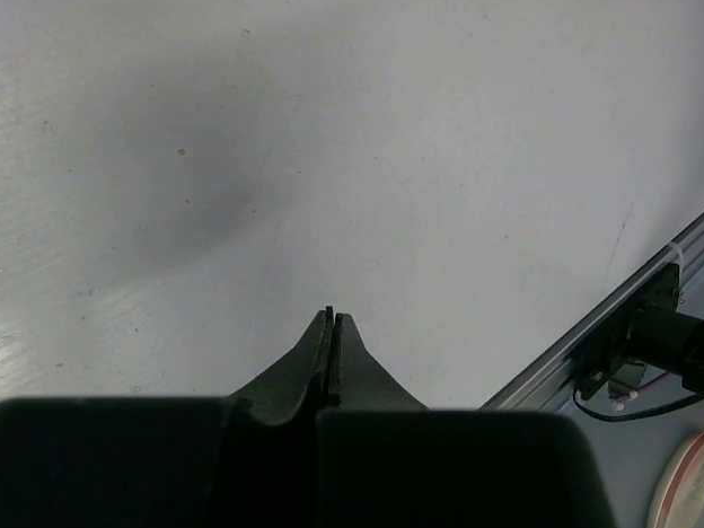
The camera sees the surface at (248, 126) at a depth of 22.0 cm.
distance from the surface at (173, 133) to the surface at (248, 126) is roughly 3.6 cm
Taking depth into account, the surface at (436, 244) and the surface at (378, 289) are 5.4 cm apart.
